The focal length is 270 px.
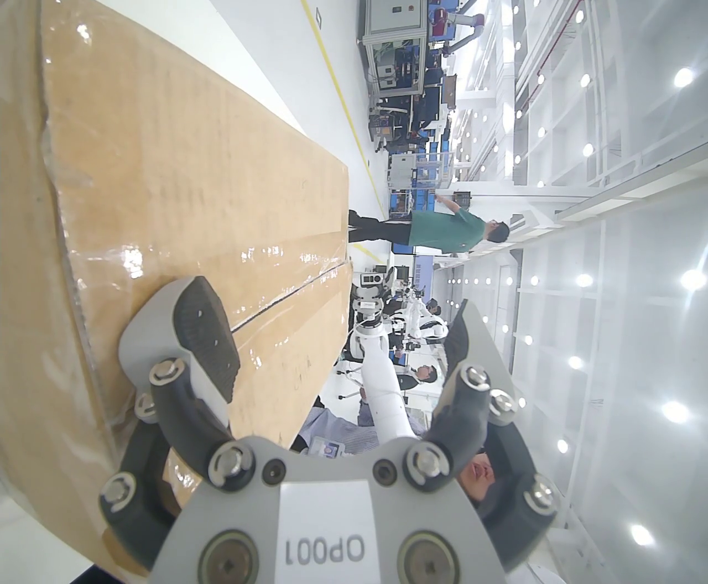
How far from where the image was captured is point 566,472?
13.994ft

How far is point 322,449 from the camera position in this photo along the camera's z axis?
855 mm

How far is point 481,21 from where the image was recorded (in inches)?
126.72

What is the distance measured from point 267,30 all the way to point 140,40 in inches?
80.94

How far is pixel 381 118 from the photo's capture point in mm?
4564

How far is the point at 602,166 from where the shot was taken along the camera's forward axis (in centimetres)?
365.8

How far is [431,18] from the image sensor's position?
342.4cm

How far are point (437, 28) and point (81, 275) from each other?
5211mm

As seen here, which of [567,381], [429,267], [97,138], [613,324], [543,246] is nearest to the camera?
[97,138]

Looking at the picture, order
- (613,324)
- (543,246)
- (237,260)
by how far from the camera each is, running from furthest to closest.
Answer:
(543,246), (613,324), (237,260)

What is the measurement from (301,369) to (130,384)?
148 mm

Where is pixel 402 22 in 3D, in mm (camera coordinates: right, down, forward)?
(885, -3489, 3266)

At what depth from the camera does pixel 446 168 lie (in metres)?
6.471

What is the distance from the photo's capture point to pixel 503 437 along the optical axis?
0.071m

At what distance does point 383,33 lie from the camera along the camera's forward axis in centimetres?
335.0

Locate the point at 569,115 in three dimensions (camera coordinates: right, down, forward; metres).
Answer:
(4.029, -2.953, 4.208)

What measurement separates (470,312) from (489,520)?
2.62 inches

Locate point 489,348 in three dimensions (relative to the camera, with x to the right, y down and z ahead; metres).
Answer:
(0.054, 0.021, 0.091)

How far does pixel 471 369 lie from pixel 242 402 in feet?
0.384

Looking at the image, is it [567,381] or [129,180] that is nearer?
[129,180]

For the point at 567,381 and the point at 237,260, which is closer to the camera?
the point at 237,260

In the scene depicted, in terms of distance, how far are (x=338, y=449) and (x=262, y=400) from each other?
838mm

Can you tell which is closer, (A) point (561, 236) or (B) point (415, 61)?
(B) point (415, 61)
